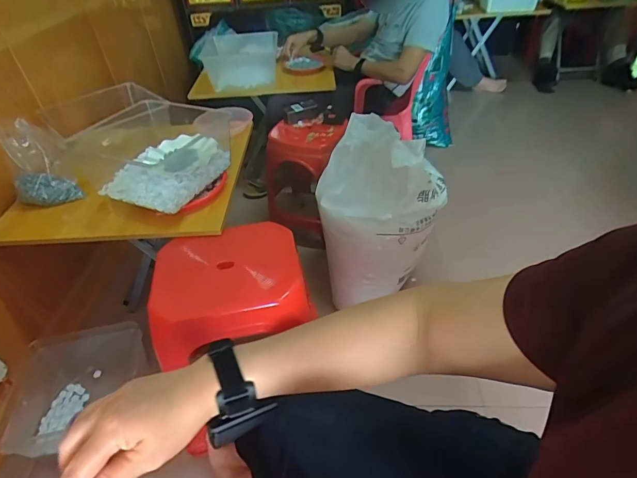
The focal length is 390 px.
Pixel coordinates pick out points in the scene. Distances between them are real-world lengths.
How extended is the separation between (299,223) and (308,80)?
65.4cm

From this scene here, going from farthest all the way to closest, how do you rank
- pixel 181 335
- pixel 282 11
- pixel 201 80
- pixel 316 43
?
pixel 282 11
pixel 316 43
pixel 201 80
pixel 181 335

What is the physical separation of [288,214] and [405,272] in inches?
23.14

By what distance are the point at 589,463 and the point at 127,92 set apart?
1541 millimetres

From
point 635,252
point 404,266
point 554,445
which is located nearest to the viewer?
point 635,252

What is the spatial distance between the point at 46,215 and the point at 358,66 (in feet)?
4.27

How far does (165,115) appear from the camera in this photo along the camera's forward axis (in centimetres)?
116.9

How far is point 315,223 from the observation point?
1.56m

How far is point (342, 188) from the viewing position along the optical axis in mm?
1254

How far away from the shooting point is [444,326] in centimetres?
33.9

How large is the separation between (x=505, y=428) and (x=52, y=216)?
113.6 cm

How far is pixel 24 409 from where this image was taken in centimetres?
103.9

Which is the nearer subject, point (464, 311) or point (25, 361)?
point (464, 311)

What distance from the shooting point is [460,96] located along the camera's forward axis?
8.726 feet

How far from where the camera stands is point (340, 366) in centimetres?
37.8

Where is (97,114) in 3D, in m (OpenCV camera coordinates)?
(-0.815, -0.456, 1.436)

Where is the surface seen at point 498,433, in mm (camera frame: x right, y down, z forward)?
(233, 252, 506)

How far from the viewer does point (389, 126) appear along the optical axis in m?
1.15

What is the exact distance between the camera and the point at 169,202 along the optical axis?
2.997ft

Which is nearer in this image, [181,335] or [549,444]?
[549,444]

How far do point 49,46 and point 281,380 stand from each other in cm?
179.7

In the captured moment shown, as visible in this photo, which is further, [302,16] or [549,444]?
[302,16]

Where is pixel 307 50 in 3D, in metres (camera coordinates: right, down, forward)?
(-0.061, -0.997, 2.067)
